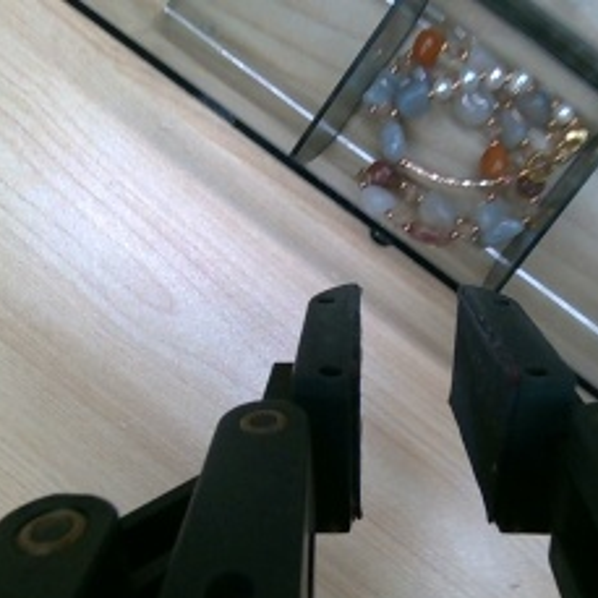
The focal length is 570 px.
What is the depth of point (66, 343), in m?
0.18
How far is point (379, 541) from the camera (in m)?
0.17
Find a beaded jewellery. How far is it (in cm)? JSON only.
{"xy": [450, 71], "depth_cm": 15.2}
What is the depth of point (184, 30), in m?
0.16
